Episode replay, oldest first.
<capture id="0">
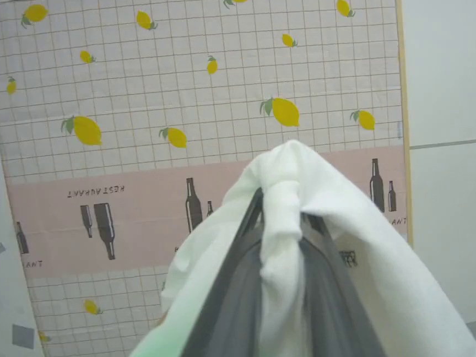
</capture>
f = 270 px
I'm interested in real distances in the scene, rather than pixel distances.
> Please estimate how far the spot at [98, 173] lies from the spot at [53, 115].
approx. 0.204 meters
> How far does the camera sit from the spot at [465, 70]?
approx. 0.925 meters
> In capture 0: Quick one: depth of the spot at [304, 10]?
approx. 0.769 meters
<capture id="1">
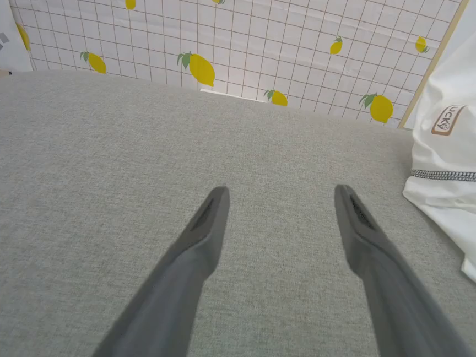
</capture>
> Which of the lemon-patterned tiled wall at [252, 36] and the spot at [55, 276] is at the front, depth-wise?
the spot at [55, 276]
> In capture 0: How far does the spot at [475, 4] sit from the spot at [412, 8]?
approx. 0.266 meters
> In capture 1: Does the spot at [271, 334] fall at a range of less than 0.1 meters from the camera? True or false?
false
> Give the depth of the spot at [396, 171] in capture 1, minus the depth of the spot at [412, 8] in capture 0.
-0.639 meters
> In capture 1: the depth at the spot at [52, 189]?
approx. 0.206 meters
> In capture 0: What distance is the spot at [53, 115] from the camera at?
approx. 0.824 meters
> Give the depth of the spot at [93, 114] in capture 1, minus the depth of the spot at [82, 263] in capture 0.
-0.591 meters
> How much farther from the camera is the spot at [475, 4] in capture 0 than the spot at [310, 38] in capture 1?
0.152 meters
